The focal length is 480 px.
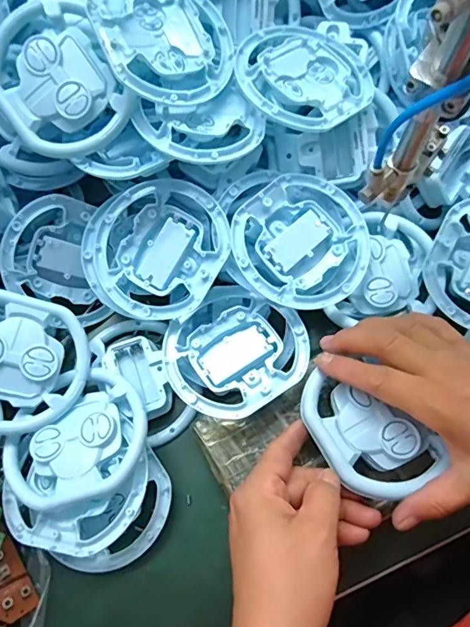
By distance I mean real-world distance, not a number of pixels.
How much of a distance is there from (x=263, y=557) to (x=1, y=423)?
207mm

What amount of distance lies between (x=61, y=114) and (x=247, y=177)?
143mm

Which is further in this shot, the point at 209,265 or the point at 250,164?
the point at 250,164

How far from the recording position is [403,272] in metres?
0.391

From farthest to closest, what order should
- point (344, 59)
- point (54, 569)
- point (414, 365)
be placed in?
point (344, 59) → point (54, 569) → point (414, 365)

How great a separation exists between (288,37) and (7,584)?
1.476 ft

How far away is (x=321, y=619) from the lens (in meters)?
0.235

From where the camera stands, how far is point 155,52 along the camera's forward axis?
1.120 ft

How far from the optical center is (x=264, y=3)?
1.251ft

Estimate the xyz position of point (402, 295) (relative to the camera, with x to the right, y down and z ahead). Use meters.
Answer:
(0.131, -0.014, 0.380)

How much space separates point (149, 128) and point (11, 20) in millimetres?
118

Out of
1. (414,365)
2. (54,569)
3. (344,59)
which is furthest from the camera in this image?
(344,59)

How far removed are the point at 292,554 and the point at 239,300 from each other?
0.199 metres

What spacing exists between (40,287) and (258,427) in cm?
20.4

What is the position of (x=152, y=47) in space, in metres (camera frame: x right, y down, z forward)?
(-0.057, -0.185, 0.341)

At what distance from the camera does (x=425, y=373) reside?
0.289m

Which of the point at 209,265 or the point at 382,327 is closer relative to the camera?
the point at 382,327

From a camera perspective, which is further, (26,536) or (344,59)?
(344,59)

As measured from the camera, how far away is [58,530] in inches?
12.54

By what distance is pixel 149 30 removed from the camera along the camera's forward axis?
34.4cm

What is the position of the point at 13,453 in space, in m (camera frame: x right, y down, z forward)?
(-0.158, 0.100, 0.336)

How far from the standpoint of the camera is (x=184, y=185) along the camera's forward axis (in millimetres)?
368

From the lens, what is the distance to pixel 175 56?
0.347 m
